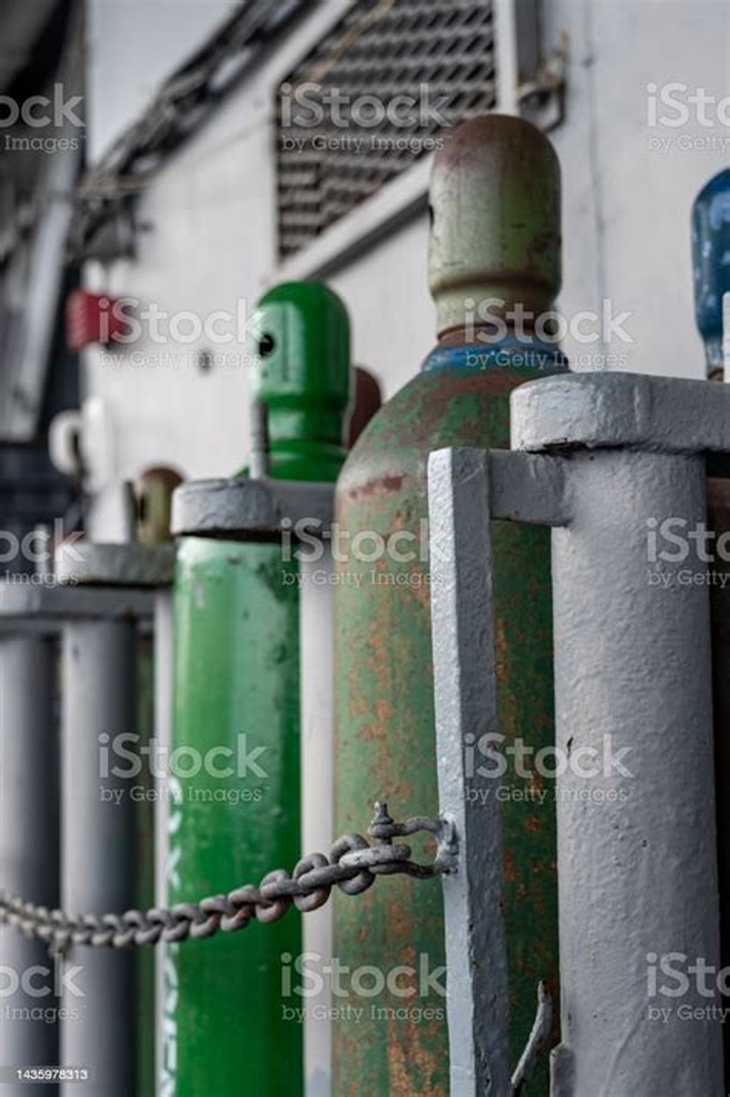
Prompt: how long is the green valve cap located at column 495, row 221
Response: Roughly 0.22 meters at its longest.

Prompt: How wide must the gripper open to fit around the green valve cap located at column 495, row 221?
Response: 0.14 meters or so.

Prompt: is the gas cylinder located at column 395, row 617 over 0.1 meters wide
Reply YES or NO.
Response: YES.

